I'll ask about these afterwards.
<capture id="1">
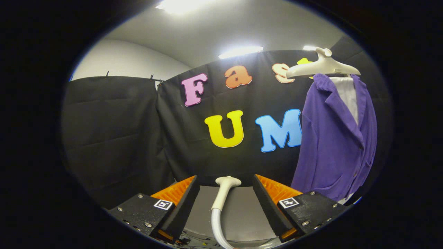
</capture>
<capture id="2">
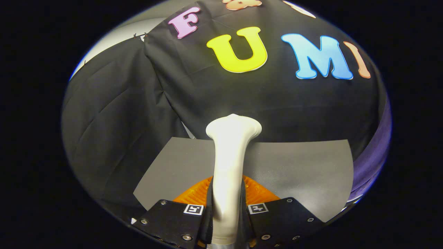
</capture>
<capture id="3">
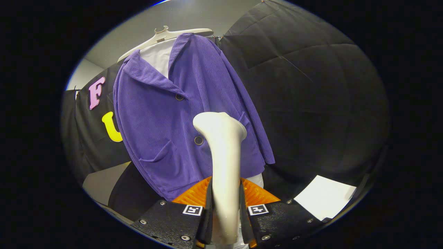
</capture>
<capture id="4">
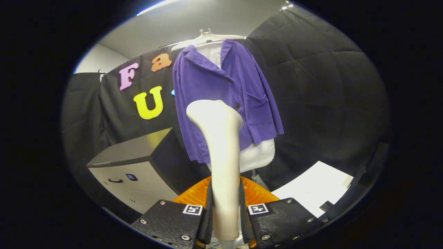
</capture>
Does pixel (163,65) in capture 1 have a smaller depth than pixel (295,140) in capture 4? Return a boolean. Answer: false
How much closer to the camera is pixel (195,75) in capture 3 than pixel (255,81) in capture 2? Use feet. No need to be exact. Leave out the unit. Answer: 1
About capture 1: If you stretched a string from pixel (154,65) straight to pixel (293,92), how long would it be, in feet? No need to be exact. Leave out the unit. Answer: 6
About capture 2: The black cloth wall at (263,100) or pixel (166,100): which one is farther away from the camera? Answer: pixel (166,100)
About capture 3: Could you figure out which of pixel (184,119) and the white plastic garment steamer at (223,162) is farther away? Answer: pixel (184,119)
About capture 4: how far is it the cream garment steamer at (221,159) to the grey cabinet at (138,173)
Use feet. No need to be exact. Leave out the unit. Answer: 1
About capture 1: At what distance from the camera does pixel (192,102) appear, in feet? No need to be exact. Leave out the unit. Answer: 3
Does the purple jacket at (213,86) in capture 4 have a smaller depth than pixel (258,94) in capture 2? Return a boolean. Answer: true
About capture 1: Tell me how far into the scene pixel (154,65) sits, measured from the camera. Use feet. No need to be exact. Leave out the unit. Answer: 4
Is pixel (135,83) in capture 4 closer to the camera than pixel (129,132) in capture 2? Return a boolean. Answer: false
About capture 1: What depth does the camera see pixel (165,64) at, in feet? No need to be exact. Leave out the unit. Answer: 5
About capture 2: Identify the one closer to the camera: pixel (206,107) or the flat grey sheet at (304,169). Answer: flat grey sheet at (304,169)
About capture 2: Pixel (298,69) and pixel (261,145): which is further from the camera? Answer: pixel (298,69)
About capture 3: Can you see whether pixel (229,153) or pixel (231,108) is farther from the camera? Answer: pixel (231,108)
